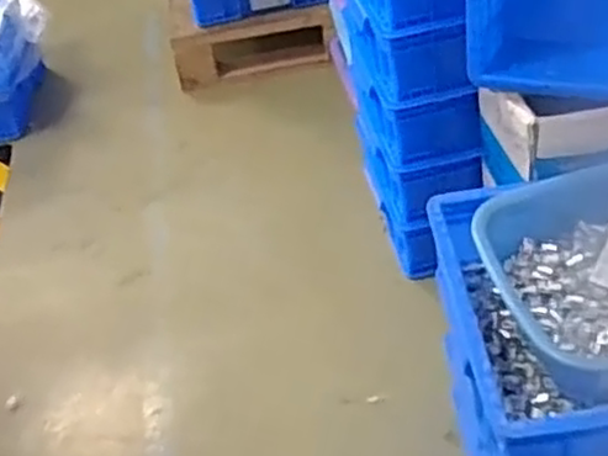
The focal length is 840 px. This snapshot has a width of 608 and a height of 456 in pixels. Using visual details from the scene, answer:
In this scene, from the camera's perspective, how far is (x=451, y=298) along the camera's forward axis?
0.830 metres

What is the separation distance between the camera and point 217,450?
110.9cm

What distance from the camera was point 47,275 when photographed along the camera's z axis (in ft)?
4.605

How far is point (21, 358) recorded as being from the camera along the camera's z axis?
4.205ft

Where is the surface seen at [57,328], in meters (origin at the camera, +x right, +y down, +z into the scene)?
(-0.370, 0.148, 1.315)

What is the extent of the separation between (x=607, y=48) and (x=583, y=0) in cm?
6.3

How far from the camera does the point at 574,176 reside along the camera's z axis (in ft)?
2.921

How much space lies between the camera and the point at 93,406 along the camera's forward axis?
1200 mm

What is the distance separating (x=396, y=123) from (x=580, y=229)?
31.2 cm

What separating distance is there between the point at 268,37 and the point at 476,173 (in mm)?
720

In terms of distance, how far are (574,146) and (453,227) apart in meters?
0.157

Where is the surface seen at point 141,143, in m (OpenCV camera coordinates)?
(-0.316, -0.166, 1.648)

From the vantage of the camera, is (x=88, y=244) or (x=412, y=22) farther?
(x=88, y=244)

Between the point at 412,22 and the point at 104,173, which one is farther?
the point at 104,173

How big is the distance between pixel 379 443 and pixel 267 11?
95.9cm

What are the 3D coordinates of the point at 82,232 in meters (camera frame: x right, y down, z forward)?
(-0.380, 0.005, 1.477)

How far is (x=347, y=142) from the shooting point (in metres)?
1.645

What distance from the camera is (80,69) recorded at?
1.842m

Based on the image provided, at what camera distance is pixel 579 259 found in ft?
2.831

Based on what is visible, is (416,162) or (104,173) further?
(104,173)

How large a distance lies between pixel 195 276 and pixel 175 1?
2.294ft

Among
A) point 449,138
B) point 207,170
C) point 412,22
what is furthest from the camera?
point 207,170

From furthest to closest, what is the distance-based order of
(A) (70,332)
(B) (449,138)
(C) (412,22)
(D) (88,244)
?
(D) (88,244)
(A) (70,332)
(B) (449,138)
(C) (412,22)
